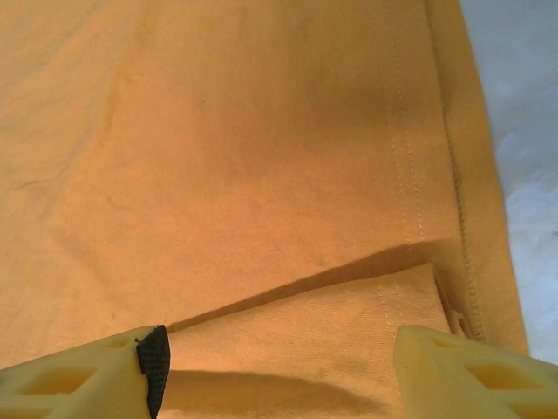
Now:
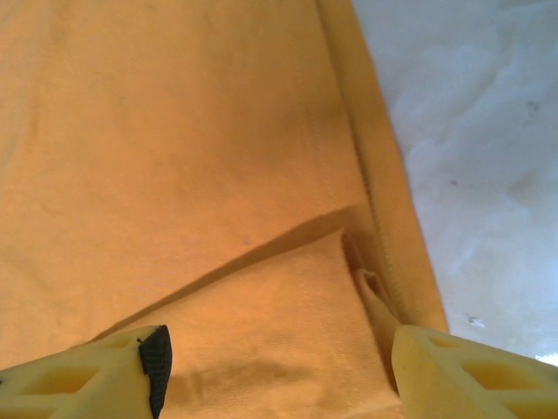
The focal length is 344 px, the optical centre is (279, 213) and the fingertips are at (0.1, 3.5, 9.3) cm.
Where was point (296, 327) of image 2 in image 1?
[371, 357]
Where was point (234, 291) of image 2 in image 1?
[307, 310]
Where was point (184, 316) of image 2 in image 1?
[249, 328]
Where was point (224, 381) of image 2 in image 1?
[284, 399]
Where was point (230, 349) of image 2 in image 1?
[295, 368]
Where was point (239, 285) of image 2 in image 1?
[313, 305]
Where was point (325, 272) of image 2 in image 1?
[414, 306]
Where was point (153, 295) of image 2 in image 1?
[213, 302]
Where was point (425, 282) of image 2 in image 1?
[513, 330]
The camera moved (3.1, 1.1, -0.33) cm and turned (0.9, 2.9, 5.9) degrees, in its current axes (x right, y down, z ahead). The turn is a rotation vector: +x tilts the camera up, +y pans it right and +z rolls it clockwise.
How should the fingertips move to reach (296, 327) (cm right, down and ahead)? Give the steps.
In image 1: (371, 357)
Lens distortion: small
Without the rotation = (371, 357) rotated by (-0.9, -2.9, -5.9) degrees = (368, 352)
Shift in x = 368 − 296 = 72 px
Pixels from centre = 368 − 279 = 89 px
Depth = (focal length × move right − pixels from centre × move ahead) / shift = (344 × 3.1 − 89 × (-0.33)) / 72 = (1066.4 − (-29.37)) / 72 = 1095.77 / 72 = 15.2 cm
Right of the camera = (x − centre x) × depth / focal length = (296 − 279) × 15.2 / 344 = 0.8 cm
Down from the camera = (y − centre y) × depth / focal length = (327 − 213) × 15.2 / 344 = 5.0 cm
Offset = (right, down, depth) − fingertips = (0.8, 5.0, 15.2) − (0.1, 3.5, 9.3) = (0.7, 1.5, 5.9) cm
Between the fingers? no
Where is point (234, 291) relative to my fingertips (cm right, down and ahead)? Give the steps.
In image 1: (307, 310)
Lens distortion: small
Without the rotation = (307, 310) rotated by (-0.9, -2.9, -5.9) degrees = (300, 313)
Shift in x = 300 − 234 = 66 px
Pixels from centre = 300 − 279 = 21 px
Depth = (focal length × move right − pixels from centre × move ahead) / shift = (344 × 3.1 − 21 × (-0.33)) / 66 = (1066.4 − (-6.93)) / 66 = 1073.33 / 66 = 16.3 cm
Right of the camera = (x − centre x) × depth / focal length = (234 − 279) × 16.3 / 344 = -2.1 cm
Down from the camera = (y − centre y) × depth / focal length = (291 − 213) × 16.3 / 344 = 3.7 cm
Offset = (right, down, depth) − fingertips = (-2.1, 3.7, 16.3) − (0.1, 3.5, 9.3) = (-2.2, 0.2, 7.0) cm
Between the fingers? no
